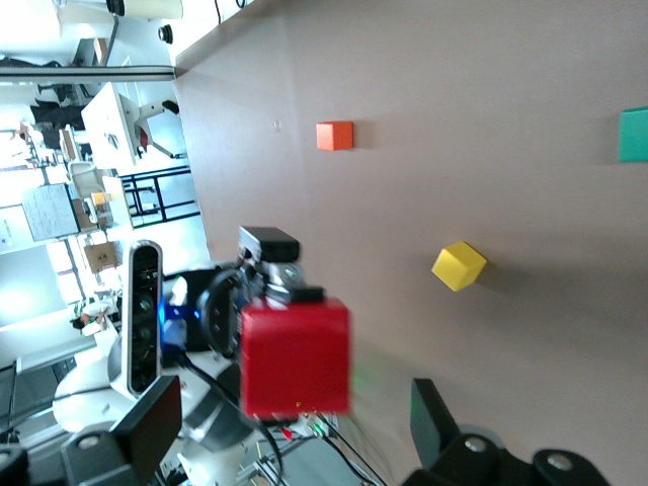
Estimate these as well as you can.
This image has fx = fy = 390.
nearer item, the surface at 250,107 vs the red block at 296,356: The red block at 296,356
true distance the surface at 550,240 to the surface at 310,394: 17.6 inches
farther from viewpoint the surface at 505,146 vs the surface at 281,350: The surface at 505,146
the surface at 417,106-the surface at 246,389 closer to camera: The surface at 246,389
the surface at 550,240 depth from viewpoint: 19.7 inches
